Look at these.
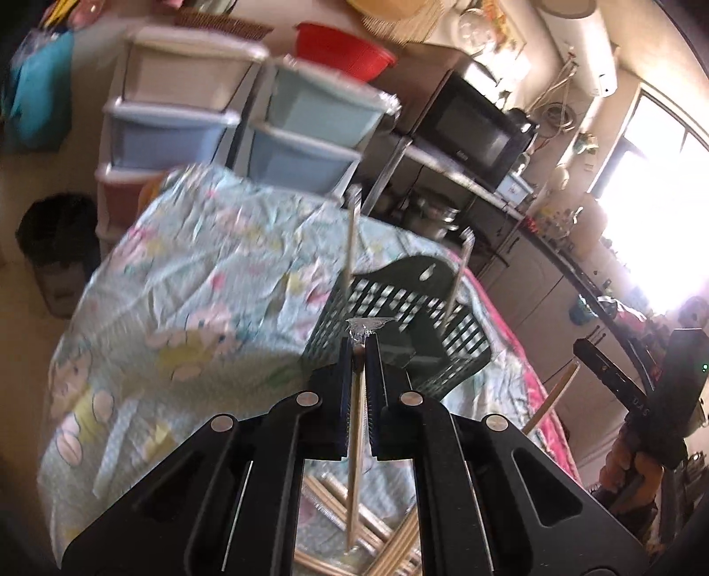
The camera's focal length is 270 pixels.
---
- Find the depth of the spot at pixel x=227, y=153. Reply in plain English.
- 58.6 centimeters from the camera.
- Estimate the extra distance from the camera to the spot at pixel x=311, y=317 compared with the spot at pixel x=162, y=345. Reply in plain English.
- Roughly 12.9 centimeters.
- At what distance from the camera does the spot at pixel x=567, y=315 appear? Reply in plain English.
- The spot at pixel x=567, y=315 sits about 121.7 centimeters away.
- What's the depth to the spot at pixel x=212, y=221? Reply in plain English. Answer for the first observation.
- About 39.0 centimeters from the camera.
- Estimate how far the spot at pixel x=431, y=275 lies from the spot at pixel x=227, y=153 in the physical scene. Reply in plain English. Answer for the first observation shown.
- approx 60.2 centimeters
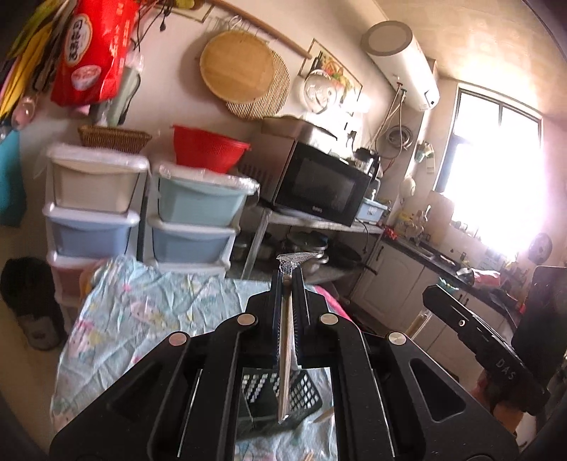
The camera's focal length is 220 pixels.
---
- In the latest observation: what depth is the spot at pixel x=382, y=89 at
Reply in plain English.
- Its depth is about 147.1 centimeters.
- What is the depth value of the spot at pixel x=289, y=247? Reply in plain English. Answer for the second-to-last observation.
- The camera is 43.6 centimeters from the spot at pixel x=289, y=247.
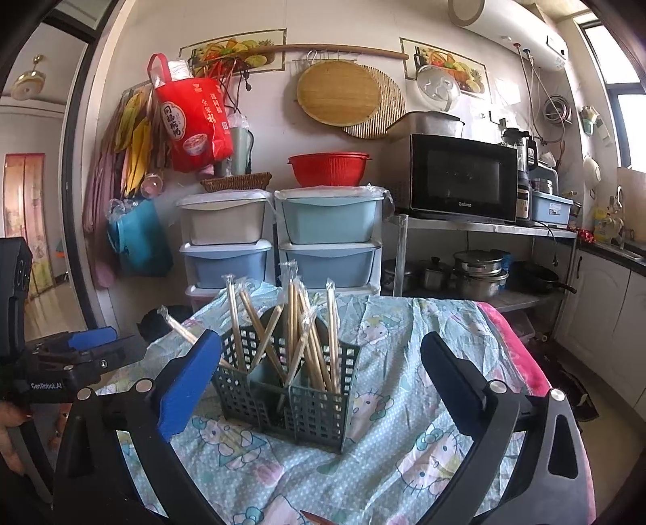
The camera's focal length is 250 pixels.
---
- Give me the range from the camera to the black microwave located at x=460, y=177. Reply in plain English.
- Close to 66.9 centimeters.
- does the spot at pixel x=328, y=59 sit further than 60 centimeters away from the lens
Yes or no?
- Yes.
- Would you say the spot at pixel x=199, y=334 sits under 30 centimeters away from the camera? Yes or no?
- No.
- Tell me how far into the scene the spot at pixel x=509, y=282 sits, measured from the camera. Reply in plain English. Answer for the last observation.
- It's 105.7 centimeters away.
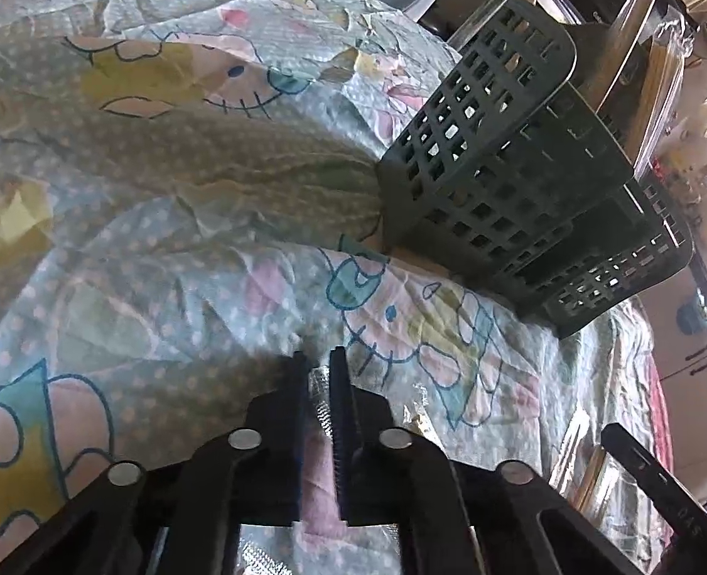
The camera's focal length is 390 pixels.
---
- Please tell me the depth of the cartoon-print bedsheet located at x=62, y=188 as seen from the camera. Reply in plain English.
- Approximately 9.3 centimeters.
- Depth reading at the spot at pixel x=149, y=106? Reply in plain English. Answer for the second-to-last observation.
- Somewhere near 82.9 centimeters.
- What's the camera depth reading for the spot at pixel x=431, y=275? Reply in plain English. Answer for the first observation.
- About 26.6 centimeters.
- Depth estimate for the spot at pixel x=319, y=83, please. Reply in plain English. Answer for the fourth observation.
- It's 18.9 centimeters away.
